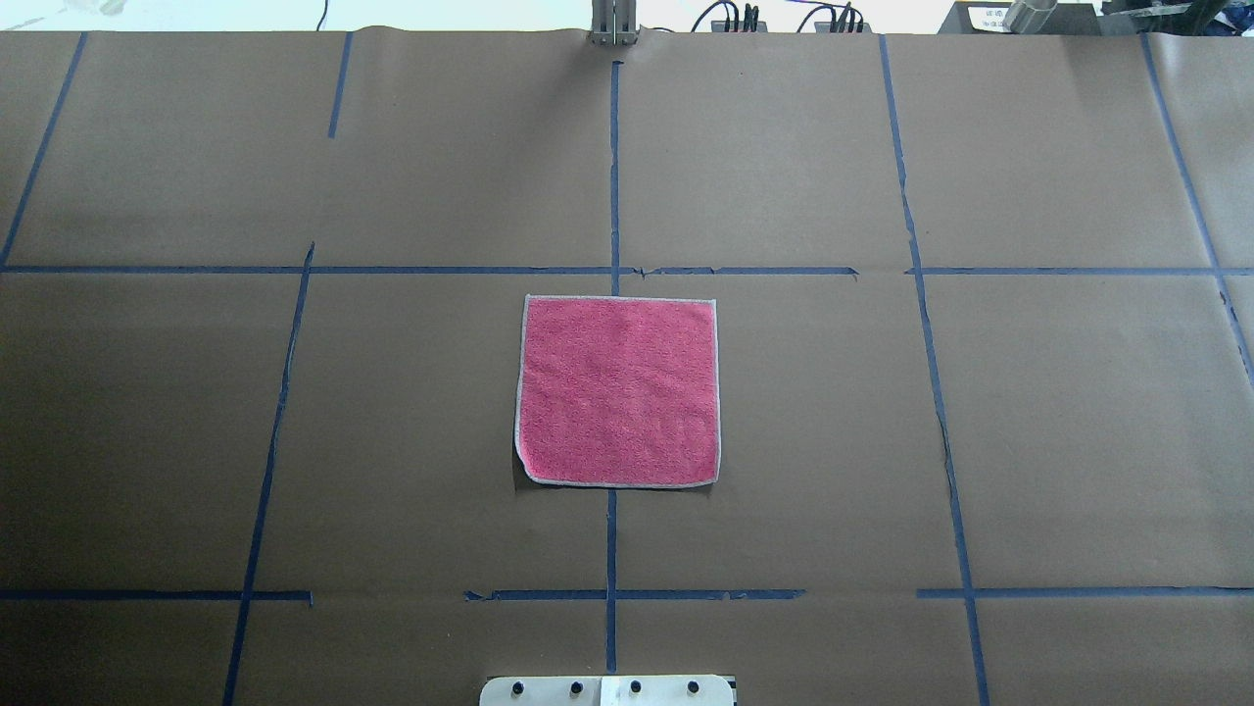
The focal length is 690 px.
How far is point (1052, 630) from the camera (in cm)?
74.8
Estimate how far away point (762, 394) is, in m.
0.838
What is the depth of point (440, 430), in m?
0.821
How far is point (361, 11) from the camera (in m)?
1.191
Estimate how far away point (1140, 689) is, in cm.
73.2
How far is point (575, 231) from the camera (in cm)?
91.9
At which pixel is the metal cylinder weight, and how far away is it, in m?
(1024, 17), 1.078 m
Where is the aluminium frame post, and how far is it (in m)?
(613, 21), 0.990 m
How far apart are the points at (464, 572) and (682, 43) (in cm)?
80.4
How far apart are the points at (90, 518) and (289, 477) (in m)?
0.221
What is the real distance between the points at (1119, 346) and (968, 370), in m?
0.194
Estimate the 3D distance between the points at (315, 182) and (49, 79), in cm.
44.7
